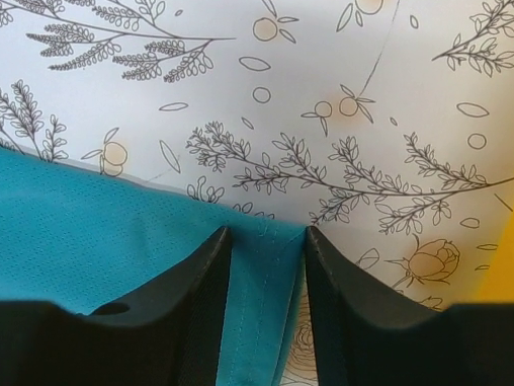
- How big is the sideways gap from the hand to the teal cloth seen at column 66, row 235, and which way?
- left: 7.9 centimeters
